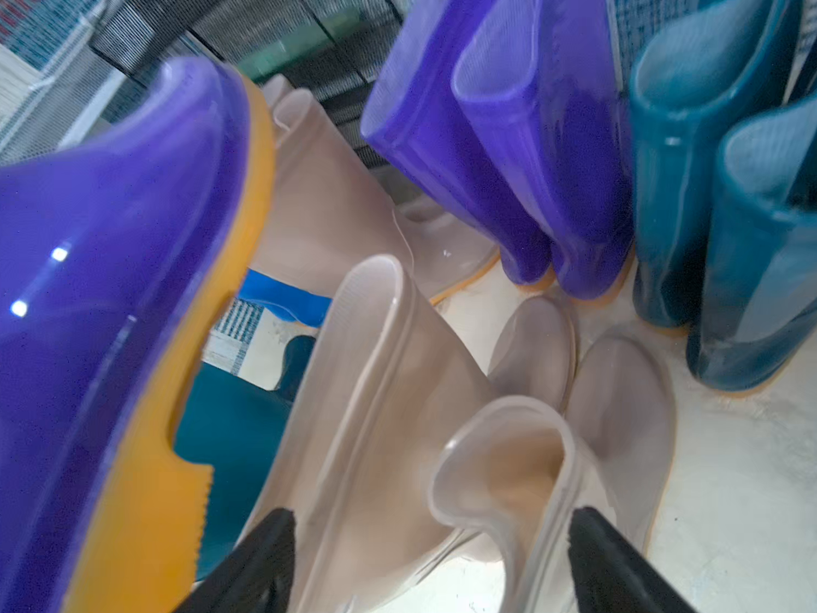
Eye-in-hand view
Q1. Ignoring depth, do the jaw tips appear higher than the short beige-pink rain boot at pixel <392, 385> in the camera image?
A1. No.

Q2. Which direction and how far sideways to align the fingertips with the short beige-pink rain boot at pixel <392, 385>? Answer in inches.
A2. 0.8 inches left.

